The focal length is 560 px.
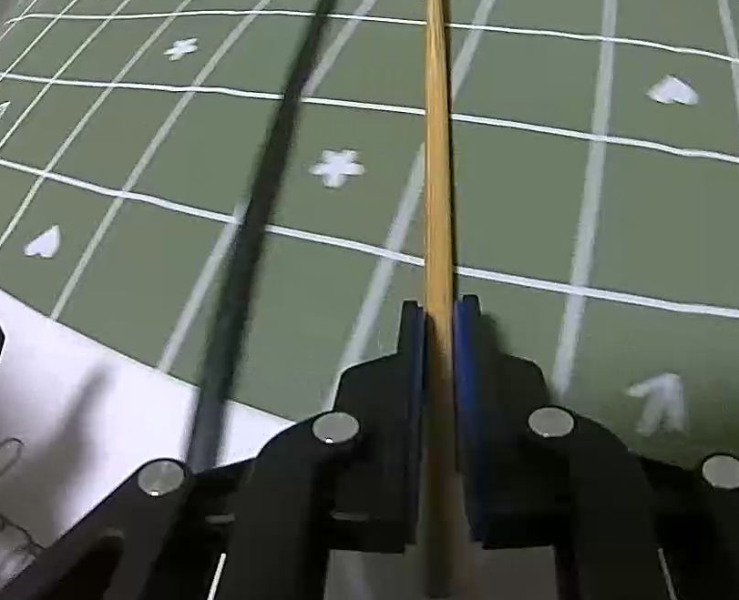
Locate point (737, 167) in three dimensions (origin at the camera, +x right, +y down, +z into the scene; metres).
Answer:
(0.107, -0.035, 0.135)

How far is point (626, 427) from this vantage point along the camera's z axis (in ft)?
0.376

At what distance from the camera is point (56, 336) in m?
0.155

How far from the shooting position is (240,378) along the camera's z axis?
137 mm

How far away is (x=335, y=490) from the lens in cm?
7.8

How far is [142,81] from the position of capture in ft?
0.679

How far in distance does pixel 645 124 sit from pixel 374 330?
0.101 m

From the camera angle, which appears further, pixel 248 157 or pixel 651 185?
pixel 248 157

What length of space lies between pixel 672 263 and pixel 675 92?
6.6cm

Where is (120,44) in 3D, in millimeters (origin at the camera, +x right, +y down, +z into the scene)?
(-123, -115, 229)

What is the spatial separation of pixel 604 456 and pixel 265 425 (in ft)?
0.263

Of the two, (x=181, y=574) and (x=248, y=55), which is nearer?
(x=181, y=574)

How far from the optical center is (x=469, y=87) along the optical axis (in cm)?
16.8

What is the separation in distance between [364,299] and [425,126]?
0.190 ft

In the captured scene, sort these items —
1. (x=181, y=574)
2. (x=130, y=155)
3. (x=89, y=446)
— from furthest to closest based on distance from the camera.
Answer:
(x=130, y=155) > (x=89, y=446) > (x=181, y=574)

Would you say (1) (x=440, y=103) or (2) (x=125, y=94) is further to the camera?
(2) (x=125, y=94)

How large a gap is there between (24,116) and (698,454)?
0.286m

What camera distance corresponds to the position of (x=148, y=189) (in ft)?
0.576

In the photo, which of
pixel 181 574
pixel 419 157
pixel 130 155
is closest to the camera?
pixel 181 574

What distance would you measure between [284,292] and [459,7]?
13.1 cm

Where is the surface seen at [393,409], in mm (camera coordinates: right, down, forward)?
(4, 18, 93)

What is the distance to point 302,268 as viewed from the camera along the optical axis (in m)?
0.149

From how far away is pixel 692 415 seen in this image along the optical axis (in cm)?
11.1
